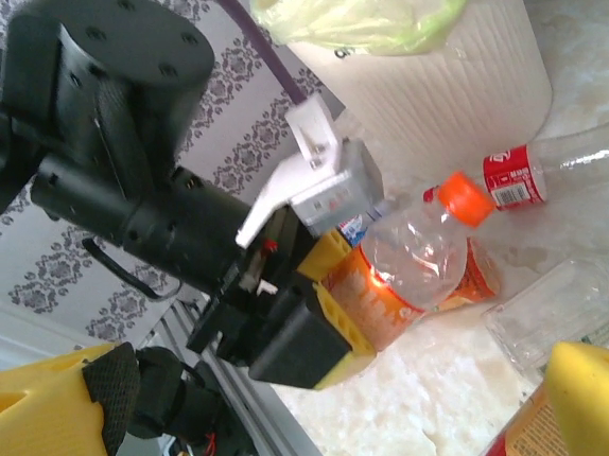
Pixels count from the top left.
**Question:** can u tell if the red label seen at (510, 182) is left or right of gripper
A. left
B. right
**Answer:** B.

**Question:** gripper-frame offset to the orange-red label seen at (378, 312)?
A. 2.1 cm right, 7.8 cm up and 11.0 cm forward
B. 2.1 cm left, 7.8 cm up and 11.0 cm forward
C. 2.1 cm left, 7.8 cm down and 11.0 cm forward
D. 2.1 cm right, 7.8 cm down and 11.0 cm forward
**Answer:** D.

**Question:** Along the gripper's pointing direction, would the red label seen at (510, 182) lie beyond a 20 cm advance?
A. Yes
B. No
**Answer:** A.

